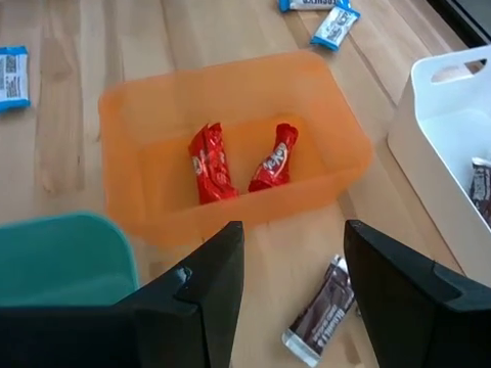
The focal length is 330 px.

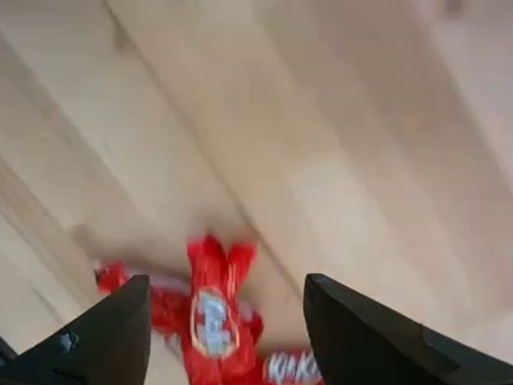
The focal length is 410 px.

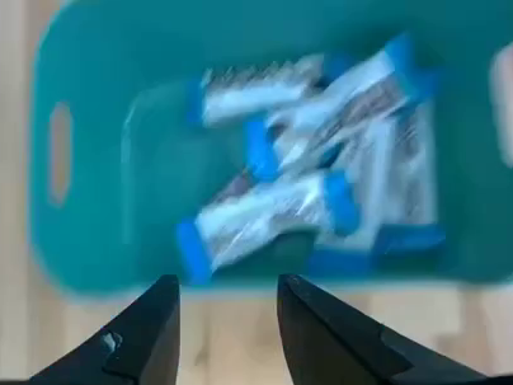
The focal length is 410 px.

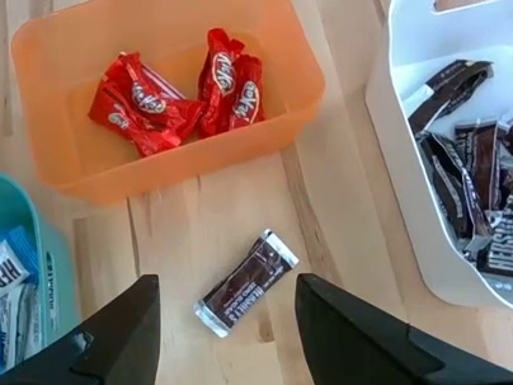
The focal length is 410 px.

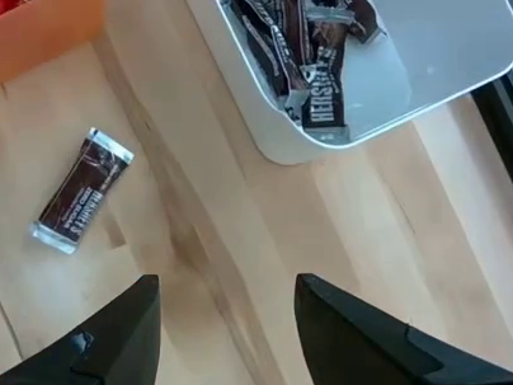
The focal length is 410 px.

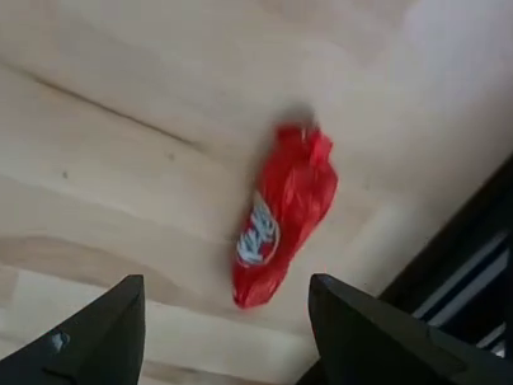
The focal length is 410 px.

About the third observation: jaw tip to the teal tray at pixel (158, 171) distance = 153 millimetres.
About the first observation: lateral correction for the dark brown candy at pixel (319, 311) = Right.
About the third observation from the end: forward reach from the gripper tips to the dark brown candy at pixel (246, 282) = 148 millimetres.
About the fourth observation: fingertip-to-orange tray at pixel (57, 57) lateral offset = Left by 117 millimetres.
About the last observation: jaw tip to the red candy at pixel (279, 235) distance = 60 millimetres.
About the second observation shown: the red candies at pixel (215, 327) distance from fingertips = 76 millimetres.
